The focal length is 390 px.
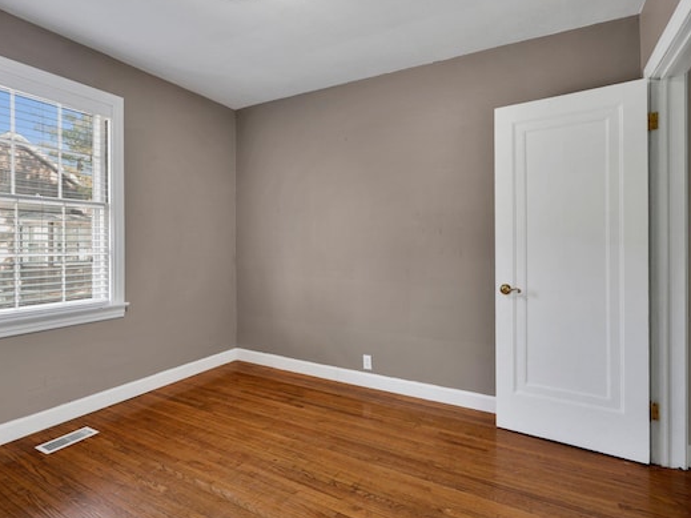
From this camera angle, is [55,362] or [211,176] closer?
[55,362]

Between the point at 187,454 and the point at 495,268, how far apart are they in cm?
234

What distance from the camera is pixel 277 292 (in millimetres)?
3967

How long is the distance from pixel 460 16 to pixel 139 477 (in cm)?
334

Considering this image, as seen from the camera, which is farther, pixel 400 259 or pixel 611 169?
pixel 400 259

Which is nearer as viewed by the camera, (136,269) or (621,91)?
(621,91)

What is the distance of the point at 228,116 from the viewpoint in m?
4.10

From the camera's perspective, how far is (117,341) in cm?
305

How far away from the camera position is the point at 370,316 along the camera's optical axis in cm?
347

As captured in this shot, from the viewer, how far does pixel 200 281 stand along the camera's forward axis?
3.79 metres

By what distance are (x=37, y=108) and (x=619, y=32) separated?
3.83 metres

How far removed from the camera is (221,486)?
2.00m

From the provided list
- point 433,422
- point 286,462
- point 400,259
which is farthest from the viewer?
point 400,259

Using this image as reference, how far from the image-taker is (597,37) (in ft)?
8.75

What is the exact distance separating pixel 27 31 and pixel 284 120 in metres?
2.03

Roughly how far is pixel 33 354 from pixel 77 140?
155 centimetres

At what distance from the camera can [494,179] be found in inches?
112

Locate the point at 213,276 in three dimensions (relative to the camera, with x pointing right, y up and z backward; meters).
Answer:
(-1.36, -0.18, -3.94)

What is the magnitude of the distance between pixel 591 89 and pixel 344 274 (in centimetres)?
222

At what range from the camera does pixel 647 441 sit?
2.28 meters

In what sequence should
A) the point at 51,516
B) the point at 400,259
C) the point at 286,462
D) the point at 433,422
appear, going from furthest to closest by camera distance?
the point at 400,259
the point at 433,422
the point at 286,462
the point at 51,516

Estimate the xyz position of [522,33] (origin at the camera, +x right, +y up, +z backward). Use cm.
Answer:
(121, 154, -278)

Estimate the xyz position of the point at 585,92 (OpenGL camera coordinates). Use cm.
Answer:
(143, 99, -244)
